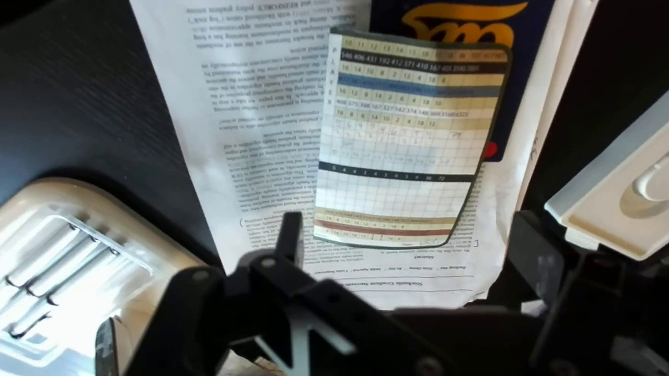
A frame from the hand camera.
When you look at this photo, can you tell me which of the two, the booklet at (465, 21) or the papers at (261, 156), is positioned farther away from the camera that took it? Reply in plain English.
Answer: Of the two, the booklet at (465, 21) and the papers at (261, 156), the farther is the papers.
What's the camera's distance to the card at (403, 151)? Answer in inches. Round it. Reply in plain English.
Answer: The distance between the lens and the card at (403, 151) is 9 inches.
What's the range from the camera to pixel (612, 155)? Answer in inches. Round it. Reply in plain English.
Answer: In this image, the depth of pixel (612, 155) is roughly 10 inches.
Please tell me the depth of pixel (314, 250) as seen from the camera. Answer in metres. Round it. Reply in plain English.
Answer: The range from the camera to pixel (314, 250) is 0.29 metres.
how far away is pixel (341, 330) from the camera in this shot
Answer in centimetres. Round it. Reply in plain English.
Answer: Pixel (341, 330) appears at a camera distance of 8 centimetres.
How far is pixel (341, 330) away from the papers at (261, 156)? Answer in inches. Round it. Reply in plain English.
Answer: The distance of pixel (341, 330) from the papers at (261, 156) is about 7 inches.
